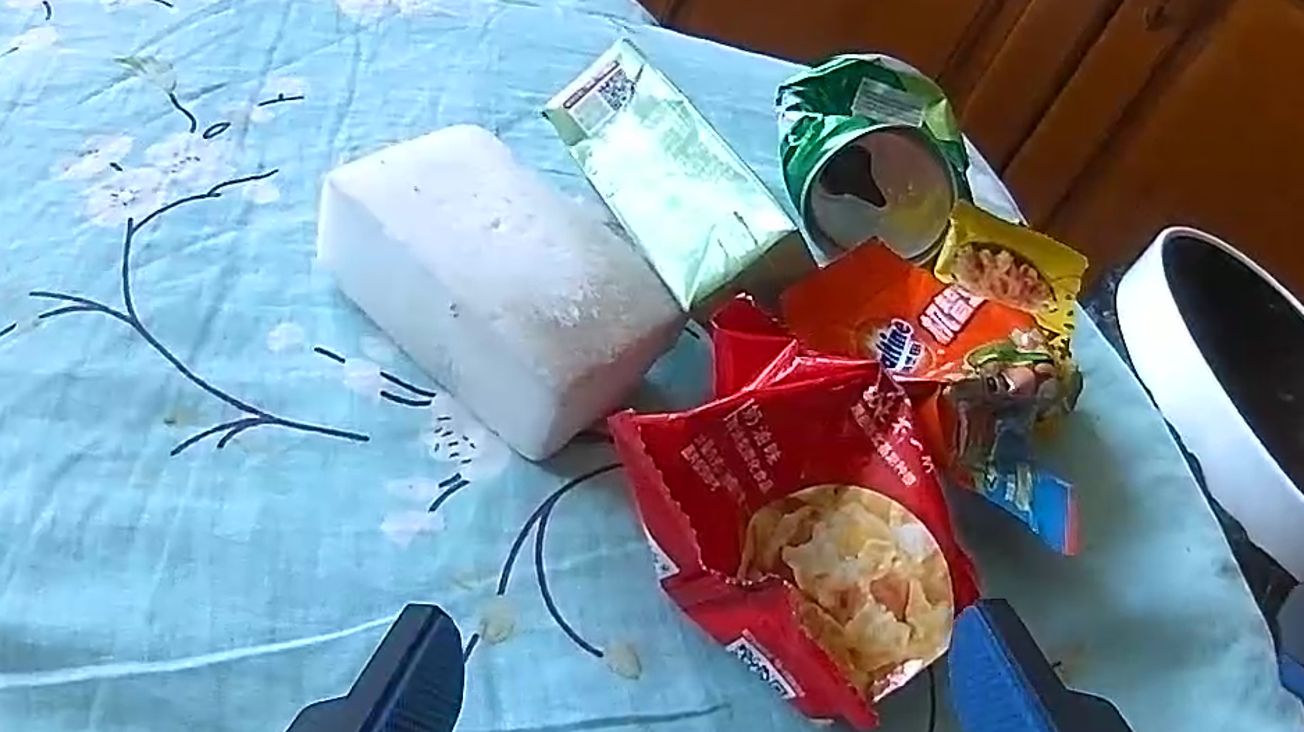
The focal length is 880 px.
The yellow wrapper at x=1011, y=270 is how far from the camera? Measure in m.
0.271 m

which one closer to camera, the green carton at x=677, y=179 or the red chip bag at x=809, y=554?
the red chip bag

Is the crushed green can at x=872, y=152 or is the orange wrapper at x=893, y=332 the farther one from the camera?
the crushed green can

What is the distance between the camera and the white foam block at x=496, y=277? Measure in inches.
7.8 in

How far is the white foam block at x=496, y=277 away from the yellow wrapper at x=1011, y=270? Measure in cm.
16.5 cm

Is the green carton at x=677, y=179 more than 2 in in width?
no

